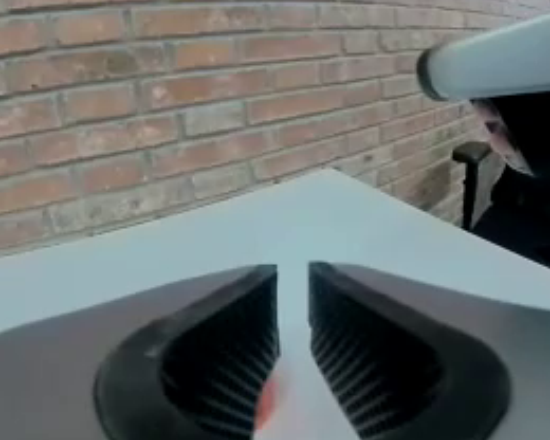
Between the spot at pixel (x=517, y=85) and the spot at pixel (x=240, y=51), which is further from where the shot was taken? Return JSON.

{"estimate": "spot at pixel (x=240, y=51)"}

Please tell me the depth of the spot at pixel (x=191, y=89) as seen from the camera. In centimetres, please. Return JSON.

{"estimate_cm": 48}

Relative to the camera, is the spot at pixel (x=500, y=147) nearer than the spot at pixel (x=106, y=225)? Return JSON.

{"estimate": true}

